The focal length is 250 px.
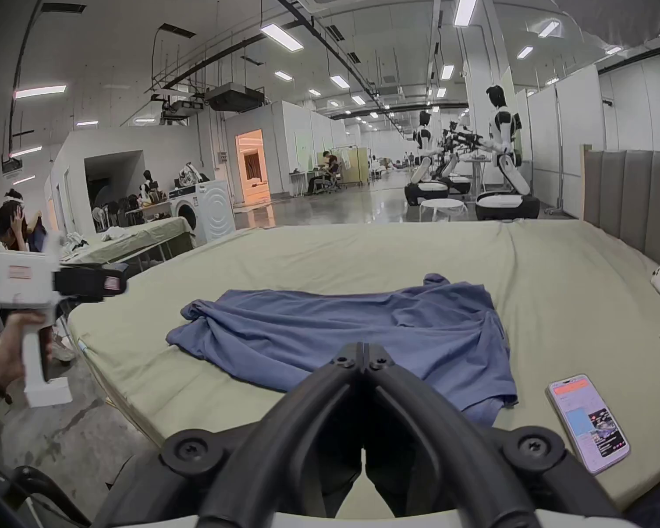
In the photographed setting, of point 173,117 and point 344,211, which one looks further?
point 173,117

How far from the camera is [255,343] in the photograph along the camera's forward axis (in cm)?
42.5

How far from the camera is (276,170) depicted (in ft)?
24.639

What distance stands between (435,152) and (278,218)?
10.285 feet

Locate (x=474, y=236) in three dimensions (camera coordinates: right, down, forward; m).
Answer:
(0.539, -0.097, 0.825)

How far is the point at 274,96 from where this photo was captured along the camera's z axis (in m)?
7.879

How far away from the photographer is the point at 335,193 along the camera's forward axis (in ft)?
23.274

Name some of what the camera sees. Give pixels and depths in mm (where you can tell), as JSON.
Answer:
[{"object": "bed", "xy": [554, 267], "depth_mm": 475}, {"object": "phone", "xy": [589, 424]}, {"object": "shirt", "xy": [349, 336], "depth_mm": 415}]

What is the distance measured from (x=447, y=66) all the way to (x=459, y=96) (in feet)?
5.792

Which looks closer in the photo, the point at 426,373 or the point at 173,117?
the point at 426,373

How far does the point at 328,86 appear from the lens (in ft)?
24.012

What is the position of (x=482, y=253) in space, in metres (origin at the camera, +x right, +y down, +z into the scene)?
(0.459, -0.023, 0.658)

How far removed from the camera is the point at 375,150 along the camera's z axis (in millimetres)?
7529

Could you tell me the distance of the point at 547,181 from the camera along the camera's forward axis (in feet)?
8.336

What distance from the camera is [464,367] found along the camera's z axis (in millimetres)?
283

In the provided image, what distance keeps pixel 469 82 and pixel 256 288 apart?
6.714 meters

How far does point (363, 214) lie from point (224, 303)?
3.767 m

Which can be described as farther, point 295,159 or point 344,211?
point 295,159
